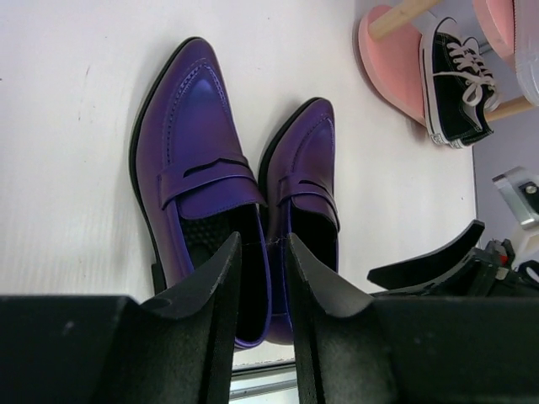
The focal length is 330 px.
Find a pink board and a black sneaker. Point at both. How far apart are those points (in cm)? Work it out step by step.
Pink board: at (390, 59), depth ≈ 55.6 cm
Black sneaker: at (451, 82), depth ≈ 58.3 cm
Difference in the image plane ≈ 12.3 cm
Depth difference = 58.3 − 55.6 = 2.7 cm
Total distance = √(difference in the image plane² + depth difference²) = √(12.3² + 2.7²) = 12.6 cm
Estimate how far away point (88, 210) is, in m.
0.288
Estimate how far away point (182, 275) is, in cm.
25.4
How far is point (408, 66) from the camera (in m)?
0.588
